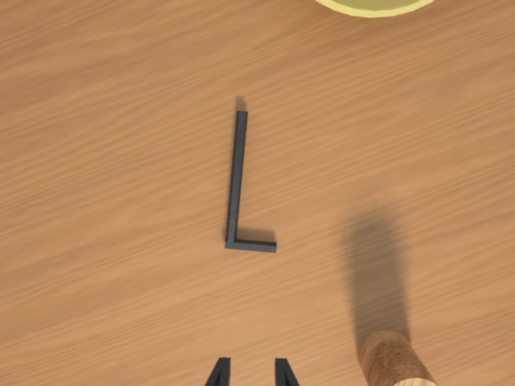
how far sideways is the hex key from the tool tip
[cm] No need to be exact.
1 cm left.
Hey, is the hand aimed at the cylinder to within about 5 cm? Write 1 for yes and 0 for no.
0
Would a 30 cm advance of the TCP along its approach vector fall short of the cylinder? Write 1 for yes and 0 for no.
0
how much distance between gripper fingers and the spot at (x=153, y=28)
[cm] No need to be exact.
21 cm.
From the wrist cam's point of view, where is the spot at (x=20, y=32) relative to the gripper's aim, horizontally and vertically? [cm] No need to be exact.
13 cm left, 11 cm up.
